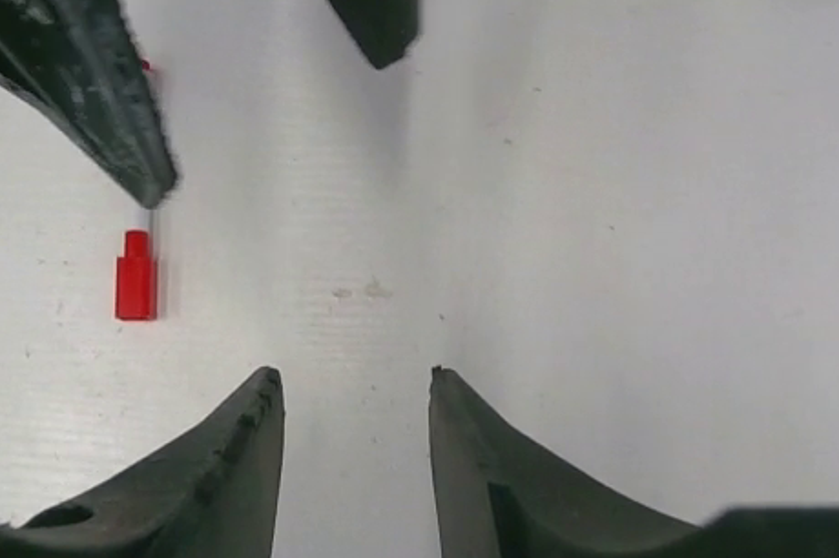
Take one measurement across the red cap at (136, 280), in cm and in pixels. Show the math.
Real span ≈ 3.4 cm
Endpoints: (136, 230), (136, 320)
Span in the image = 320 - 230 = 90 px
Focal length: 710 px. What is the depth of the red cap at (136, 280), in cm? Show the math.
Depth = focal length * real span / span in the image = 710 * 3.4 / 90 = 26.8 cm
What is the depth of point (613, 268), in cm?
28.1
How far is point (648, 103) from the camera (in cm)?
29.2
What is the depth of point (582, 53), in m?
0.295
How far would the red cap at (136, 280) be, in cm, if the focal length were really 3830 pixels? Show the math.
Depth = focal length * real span / span in the image = 3830 * 3.4 / 90 = 144.7 cm
